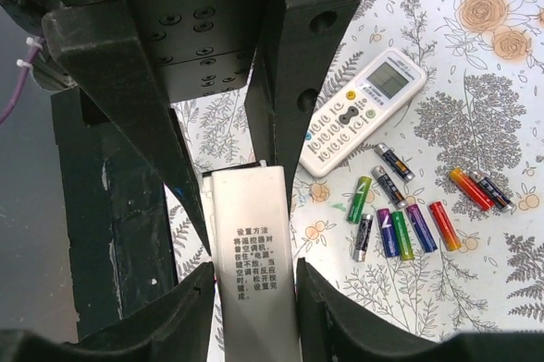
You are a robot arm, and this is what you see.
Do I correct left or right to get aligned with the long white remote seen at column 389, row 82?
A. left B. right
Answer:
B
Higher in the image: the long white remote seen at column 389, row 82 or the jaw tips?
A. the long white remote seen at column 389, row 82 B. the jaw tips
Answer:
A
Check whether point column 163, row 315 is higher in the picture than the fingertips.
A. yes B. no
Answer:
B
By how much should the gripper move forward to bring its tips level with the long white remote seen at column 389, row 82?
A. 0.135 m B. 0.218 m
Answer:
B
